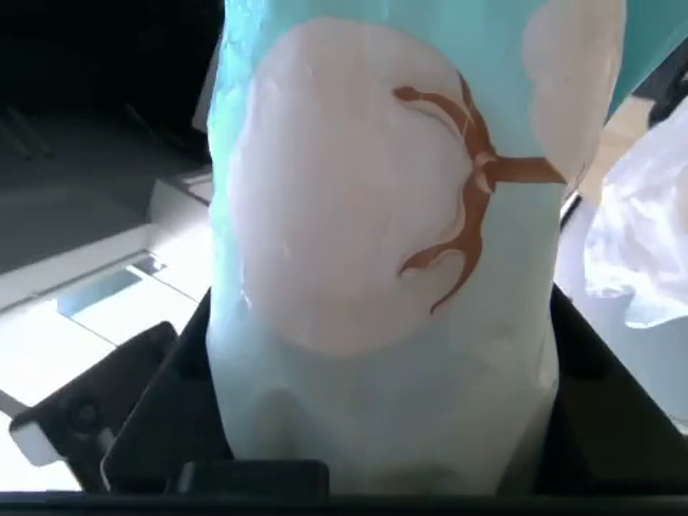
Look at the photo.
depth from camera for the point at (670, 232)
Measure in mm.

Around 534 mm

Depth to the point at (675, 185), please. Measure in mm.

Around 551 mm

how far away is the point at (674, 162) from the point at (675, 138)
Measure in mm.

Around 28 mm

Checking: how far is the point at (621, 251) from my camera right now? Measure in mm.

Around 547 mm

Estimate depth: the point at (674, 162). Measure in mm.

Around 545 mm

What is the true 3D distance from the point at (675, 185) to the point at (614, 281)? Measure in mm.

Around 138 mm

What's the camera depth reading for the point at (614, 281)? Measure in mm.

Around 539 mm

